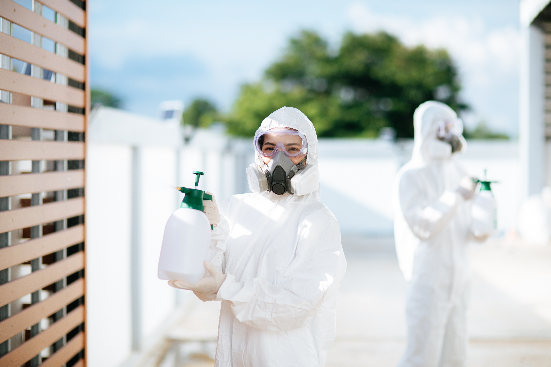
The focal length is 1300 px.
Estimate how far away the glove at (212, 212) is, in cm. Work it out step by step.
Edges: (206, 192), (215, 226)
Real size ~ 9.2 cm
Apparent size = sqrt((215 - 206)**2 + (226 - 192)**2) = 35 px
Depth = focal length * real size / apparent size = 1300 * 9.2 / 35 = 341.7 cm
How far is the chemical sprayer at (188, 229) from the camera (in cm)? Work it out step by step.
Edges: (195, 188), (179, 280)
Real size ~ 23.9 cm
Apparent size = sqrt((195 - 179)**2 + (280 - 188)**2) = 93 px
Depth = focal length * real size / apparent size = 1300 * 23.9 / 93 = 334.1 cm
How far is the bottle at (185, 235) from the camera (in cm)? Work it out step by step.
Edges: (195, 188), (179, 280)
Real size ~ 23.9 cm
Apparent size = sqrt((195 - 179)**2 + (280 - 188)**2) = 93 px
Depth = focal length * real size / apparent size = 1300 * 23.9 / 93 = 334.1 cm
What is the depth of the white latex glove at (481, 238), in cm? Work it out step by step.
Edges: (473, 238), (487, 238)
Real size ~ 6.1 cm
Apparent size = 487 - 473 = 14 px
Depth = focal length * real size / apparent size = 1300 * 6.1 / 14 = 566.4 cm
